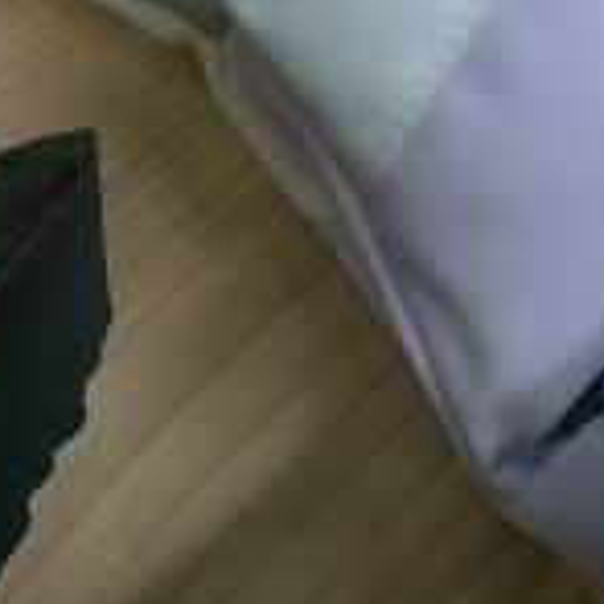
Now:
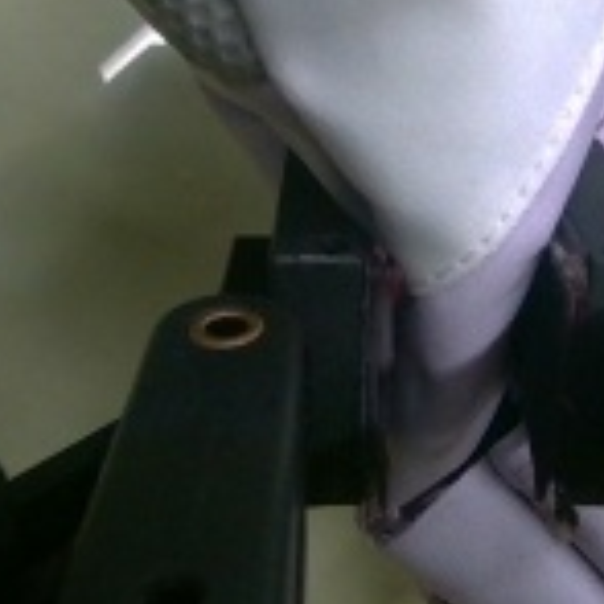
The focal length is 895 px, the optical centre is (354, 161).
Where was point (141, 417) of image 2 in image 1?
on the gripper
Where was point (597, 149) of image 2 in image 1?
moved
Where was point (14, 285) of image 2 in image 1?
out of view
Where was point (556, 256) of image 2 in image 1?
on the gripper
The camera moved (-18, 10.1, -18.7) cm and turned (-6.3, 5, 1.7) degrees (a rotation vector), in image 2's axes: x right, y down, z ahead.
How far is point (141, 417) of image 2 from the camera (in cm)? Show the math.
Same point in image 1: it moves with the camera, so can't triangulate
Depth by eye ≈ 6.1 cm
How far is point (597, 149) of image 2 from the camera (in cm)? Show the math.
Same point in image 1: it moved, so can't triangulate
Depth by eye ≈ 9.6 cm
